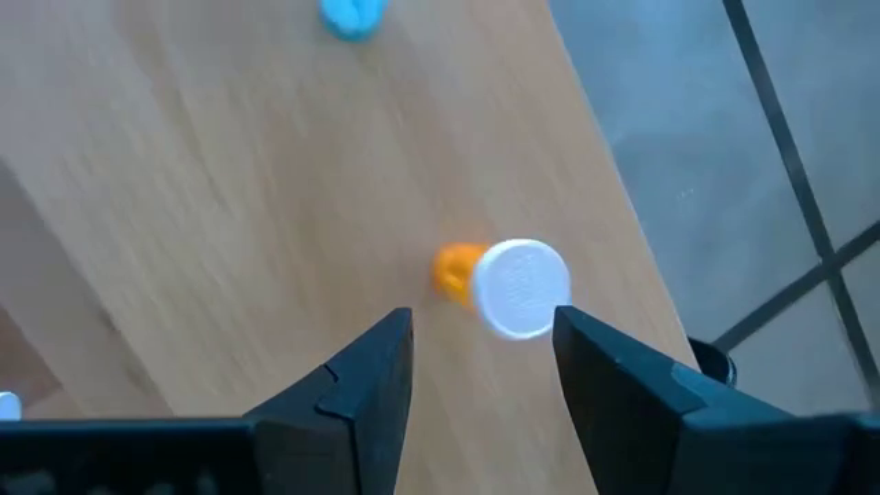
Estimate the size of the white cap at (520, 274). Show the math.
True size ≈ 2.6 cm
Edge pixels: (520, 239), (520, 338)
Apparent size = 338 - 239 = 99 px
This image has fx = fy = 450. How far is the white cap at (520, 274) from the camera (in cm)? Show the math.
Depth = focal length · true size / apparent size = 450 · 2.6 / 99 = 11.8 cm
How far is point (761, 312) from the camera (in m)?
1.408
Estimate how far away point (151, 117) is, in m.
0.146
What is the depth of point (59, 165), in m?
0.140
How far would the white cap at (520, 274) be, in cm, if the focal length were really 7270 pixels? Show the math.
Depth = focal length · true size / apparent size = 7270 · 2.6 / 99 = 190.9 cm
